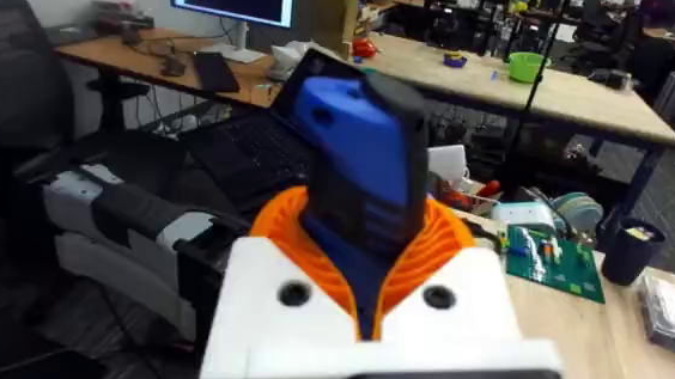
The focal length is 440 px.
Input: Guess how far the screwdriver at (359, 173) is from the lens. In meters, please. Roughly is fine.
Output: 0.15 m
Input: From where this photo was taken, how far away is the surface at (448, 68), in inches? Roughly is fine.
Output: 95 in
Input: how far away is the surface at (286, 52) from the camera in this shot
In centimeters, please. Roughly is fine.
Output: 174 cm
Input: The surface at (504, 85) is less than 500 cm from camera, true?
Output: Yes
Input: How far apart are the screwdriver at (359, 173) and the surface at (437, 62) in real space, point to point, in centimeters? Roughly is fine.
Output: 255 cm
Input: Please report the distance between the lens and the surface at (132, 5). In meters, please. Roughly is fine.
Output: 2.25 m
